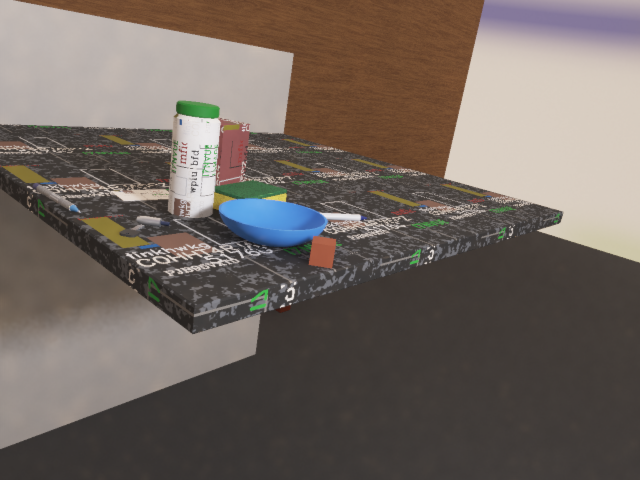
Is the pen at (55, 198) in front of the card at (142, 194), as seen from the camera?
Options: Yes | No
Yes

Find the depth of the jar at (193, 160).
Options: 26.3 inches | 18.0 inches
26.3 inches

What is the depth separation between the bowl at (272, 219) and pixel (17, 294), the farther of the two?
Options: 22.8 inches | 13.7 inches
22.8 inches

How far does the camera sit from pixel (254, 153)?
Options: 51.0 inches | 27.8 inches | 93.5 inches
51.0 inches

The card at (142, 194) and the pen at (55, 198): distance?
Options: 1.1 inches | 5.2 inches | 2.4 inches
5.2 inches

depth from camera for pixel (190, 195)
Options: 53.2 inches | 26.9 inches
26.9 inches

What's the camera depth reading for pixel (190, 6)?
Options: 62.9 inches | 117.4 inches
117.4 inches

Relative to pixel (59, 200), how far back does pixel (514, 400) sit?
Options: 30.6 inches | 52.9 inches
52.9 inches

